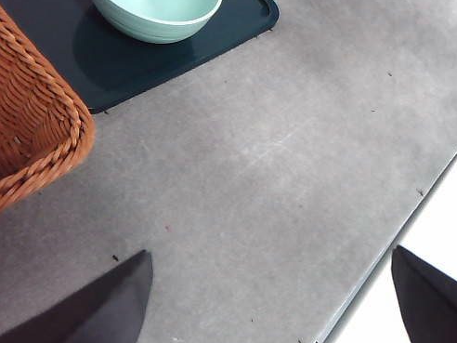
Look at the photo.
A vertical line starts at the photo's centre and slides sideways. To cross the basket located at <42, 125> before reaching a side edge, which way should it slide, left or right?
left
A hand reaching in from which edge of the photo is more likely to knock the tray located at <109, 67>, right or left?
left
